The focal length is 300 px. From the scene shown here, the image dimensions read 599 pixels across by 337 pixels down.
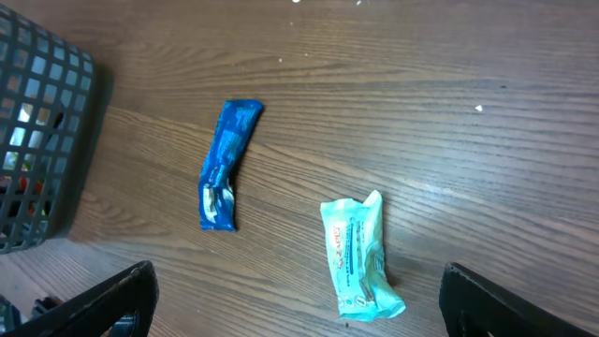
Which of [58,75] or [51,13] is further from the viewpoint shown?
[51,13]

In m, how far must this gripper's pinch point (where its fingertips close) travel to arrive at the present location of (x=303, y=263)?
0.28

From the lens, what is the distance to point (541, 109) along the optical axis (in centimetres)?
28.6

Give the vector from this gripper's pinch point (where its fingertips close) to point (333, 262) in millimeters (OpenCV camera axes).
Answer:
(40, 68, 233)

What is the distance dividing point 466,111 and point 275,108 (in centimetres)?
22.6

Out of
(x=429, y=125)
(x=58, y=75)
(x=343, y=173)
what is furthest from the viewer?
(x=58, y=75)

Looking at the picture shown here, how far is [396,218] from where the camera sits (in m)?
0.33

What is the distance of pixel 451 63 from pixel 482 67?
30mm

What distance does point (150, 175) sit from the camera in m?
0.49

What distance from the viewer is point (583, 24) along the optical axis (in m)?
0.28

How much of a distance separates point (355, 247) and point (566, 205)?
0.631 ft

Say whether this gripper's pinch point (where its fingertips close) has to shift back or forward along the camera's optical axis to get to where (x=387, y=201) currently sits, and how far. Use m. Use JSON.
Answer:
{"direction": "forward", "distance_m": 0.238}

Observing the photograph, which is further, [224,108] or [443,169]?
[224,108]

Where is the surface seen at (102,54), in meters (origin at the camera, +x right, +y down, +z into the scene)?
(-0.376, -0.218, 0.582)

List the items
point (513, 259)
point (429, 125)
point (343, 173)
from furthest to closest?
point (343, 173), point (429, 125), point (513, 259)

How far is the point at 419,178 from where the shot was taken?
322 millimetres

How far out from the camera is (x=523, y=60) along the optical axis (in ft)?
0.97

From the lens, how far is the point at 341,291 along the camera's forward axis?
0.31 meters

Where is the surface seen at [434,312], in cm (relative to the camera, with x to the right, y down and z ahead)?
(13.8, 14.5, 30.0)

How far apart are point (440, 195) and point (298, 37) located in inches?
10.51

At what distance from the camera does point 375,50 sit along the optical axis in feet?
1.18

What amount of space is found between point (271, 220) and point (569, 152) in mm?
313

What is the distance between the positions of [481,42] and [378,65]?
0.11 meters

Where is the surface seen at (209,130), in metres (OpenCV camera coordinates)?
(-0.129, -0.054, 0.448)

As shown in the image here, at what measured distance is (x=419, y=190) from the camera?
0.32 meters

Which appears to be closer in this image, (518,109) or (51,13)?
(518,109)

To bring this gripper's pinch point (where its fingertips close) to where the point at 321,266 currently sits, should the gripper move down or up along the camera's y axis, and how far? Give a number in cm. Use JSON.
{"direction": "down", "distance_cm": 8.1}
